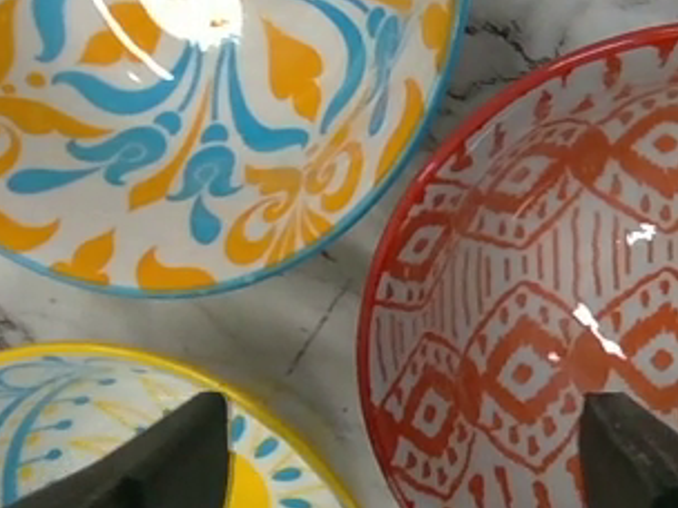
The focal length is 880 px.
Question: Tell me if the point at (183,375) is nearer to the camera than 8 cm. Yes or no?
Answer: no

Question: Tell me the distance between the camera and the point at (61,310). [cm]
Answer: ~24.1 cm

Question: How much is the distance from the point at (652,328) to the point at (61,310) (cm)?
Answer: ~15.2 cm

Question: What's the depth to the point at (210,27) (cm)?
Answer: ~19.4 cm

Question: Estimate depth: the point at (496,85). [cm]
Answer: ~18.8 cm

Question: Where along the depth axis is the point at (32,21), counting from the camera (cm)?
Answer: ~19.6 cm

